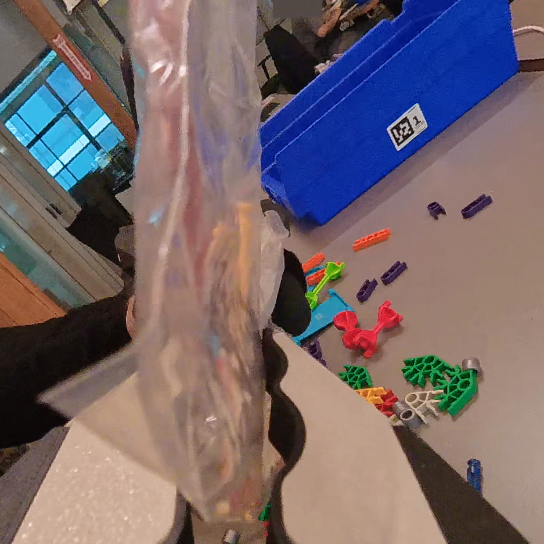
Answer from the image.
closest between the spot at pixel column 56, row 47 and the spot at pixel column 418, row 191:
The spot at pixel column 418, row 191
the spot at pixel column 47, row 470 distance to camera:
7 centimeters
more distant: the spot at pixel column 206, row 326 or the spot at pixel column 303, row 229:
The spot at pixel column 303, row 229
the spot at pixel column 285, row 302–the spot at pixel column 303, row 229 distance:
39 centimeters
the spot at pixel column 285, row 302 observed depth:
25 centimeters
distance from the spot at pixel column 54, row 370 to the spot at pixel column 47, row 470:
33 centimeters
